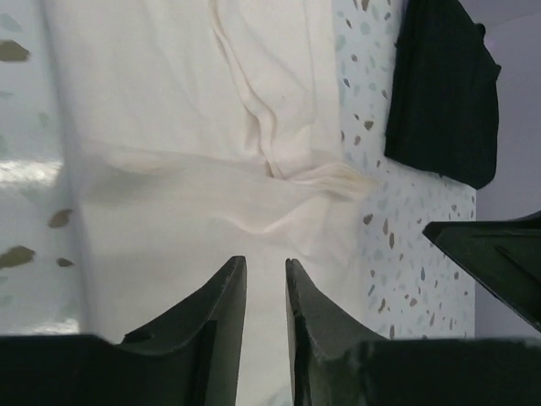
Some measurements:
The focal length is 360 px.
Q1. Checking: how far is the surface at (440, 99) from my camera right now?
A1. 0.441 meters

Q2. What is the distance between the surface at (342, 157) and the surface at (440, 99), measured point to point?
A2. 0.180 meters

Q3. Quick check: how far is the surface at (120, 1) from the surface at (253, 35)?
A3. 0.103 meters

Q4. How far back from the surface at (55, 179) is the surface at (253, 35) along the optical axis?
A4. 0.085 meters

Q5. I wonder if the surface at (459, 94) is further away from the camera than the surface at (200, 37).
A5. yes

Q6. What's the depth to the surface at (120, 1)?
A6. 0.222 meters

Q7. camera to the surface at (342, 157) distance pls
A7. 0.368 meters

